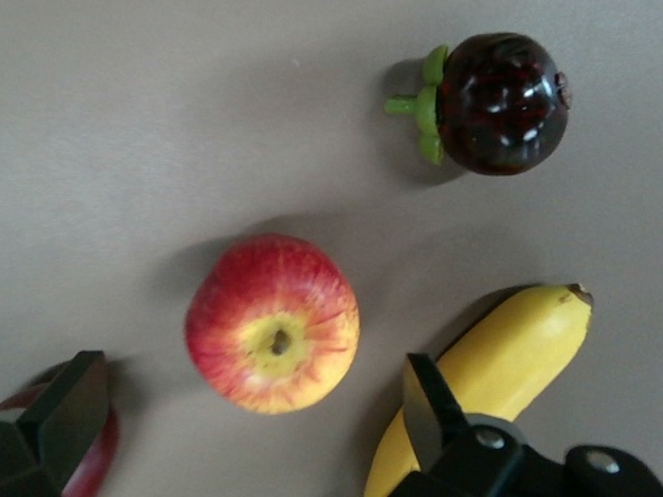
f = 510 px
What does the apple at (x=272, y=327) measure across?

The apple at (x=272, y=327): about 6.8 cm.

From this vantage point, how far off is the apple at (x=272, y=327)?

Its depth is about 19.9 cm.

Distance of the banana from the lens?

About 23.3 cm from the camera.

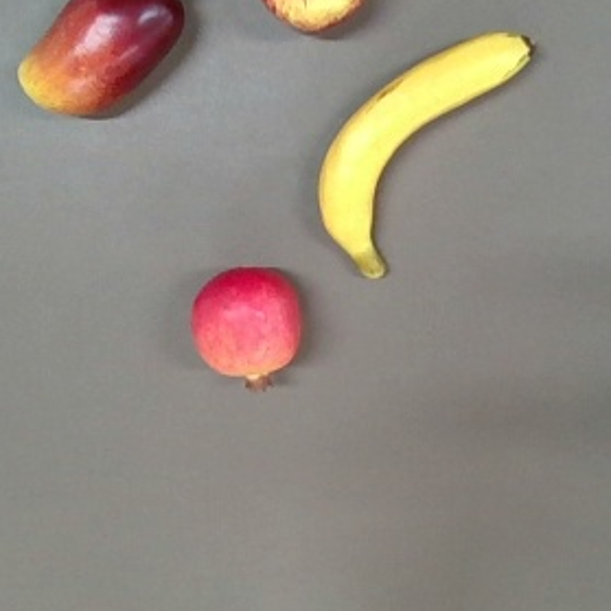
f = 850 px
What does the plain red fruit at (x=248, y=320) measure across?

The plain red fruit at (x=248, y=320): about 7.5 cm.

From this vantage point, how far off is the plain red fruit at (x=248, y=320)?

Its depth is about 57.3 cm.

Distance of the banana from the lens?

About 55.4 cm from the camera.

